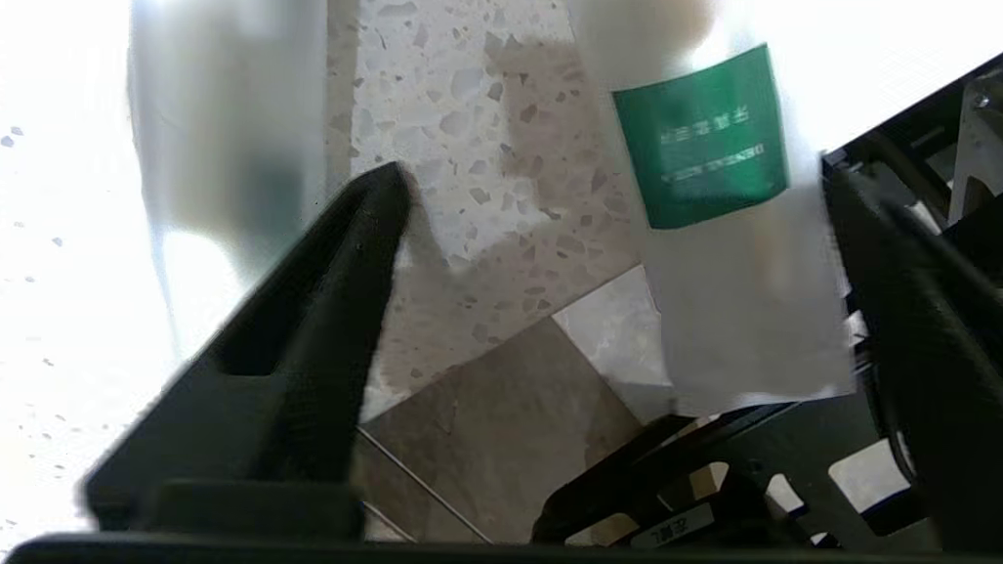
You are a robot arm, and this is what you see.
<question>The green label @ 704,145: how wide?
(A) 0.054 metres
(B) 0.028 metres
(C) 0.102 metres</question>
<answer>B</answer>
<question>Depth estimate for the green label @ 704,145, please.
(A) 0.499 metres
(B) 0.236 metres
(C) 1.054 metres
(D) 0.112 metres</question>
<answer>D</answer>
